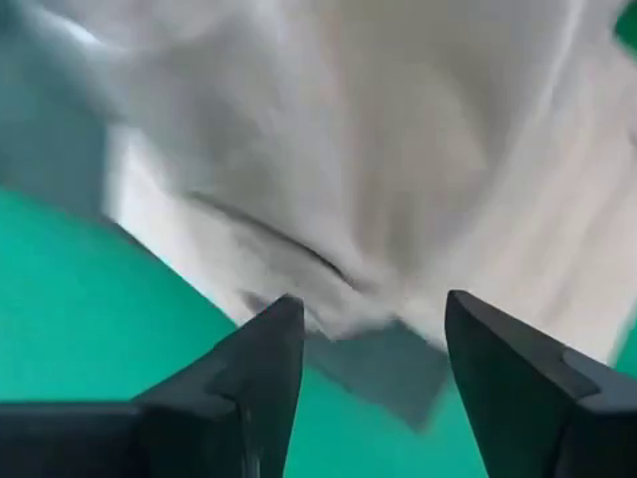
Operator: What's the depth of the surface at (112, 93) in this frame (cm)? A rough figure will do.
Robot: approximately 23 centimetres
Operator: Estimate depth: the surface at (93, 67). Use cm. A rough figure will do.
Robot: approximately 23 centimetres
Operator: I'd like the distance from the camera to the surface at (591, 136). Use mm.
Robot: approximately 254 millimetres
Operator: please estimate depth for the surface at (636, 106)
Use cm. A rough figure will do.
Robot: approximately 25 centimetres
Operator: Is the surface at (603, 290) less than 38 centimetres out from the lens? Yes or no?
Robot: yes
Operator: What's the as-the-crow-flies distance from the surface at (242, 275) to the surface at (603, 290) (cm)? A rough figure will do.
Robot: approximately 21 centimetres
